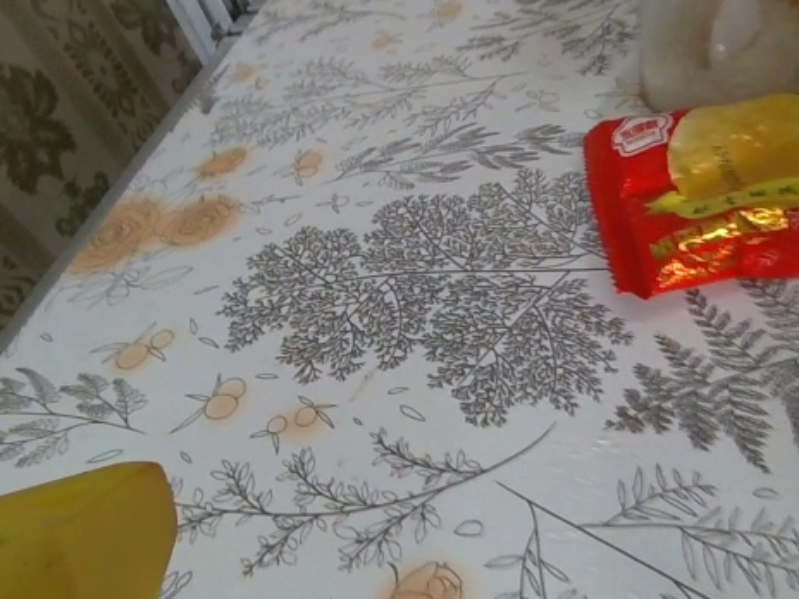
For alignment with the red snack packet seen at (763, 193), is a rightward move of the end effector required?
Yes
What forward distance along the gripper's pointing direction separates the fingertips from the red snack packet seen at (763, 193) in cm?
Along where the gripper points, the separation between its tips and the red snack packet seen at (763, 193) is 11.5 cm.
